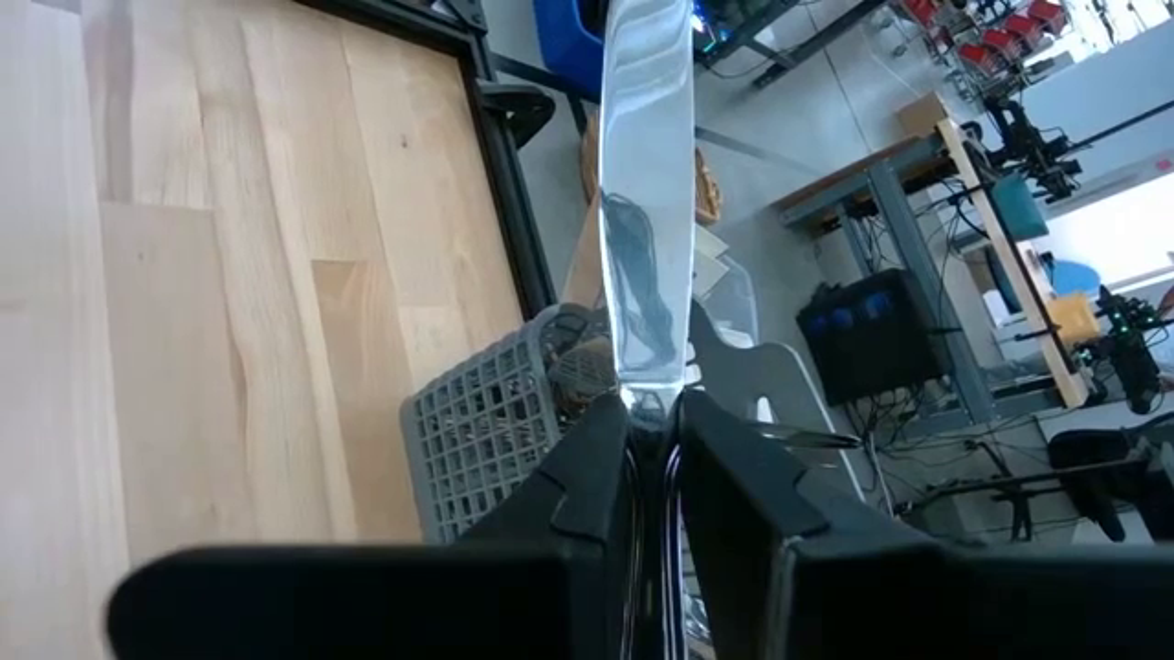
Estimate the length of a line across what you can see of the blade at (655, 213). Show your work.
Real size: about 1.8 cm
Endpoints: (600, 213), (694, 213)
Size in the image = 694 - 600 = 94 px
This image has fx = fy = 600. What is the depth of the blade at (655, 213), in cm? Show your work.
Depth = focal length * real size / size in the image = 600 * 1.8 / 94 = 11.5 cm
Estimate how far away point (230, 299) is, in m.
0.306
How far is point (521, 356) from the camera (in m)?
0.266
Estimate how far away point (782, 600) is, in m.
0.060
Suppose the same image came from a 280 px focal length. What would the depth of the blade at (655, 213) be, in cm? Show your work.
Depth = focal length * real size / size in the image = 280 * 1.8 / 94 = 5.4 cm
